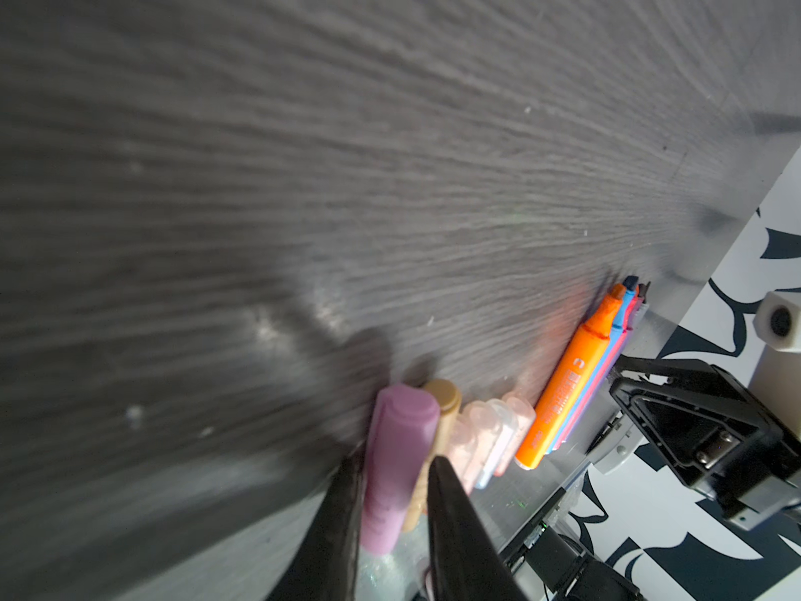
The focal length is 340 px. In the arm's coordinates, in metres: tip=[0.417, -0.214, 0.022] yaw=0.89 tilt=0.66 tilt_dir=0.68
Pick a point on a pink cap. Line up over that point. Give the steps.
Pink cap: pixel (402, 433)
Going straight down, the gripper lands at: (389, 481)
Error right in the picture ≈ 0.001 m
Error up in the picture ≈ 0.024 m
Picture right, in the arm's axes = (cos(yaw), sin(yaw)) = (cos(0.89), sin(0.89)) = (0.629, 0.777)
Picture up, in the arm's axes = (-sin(yaw), cos(yaw)) = (-0.777, 0.629)
Move = error right · picture right + error up · picture up = 0.001 · (0.629, 0.777) + 0.024 · (-0.777, 0.629) = (-0.018, 0.016) m
Goal = tip + move = (0.417, -0.214) + (-0.018, 0.016) = (0.399, -0.198) m
Length of the move = √((-0.018)² + 0.016²) = 0.024 m
Already lined up (within 0.02 m)? 0.024 ≥ 0.02, so no
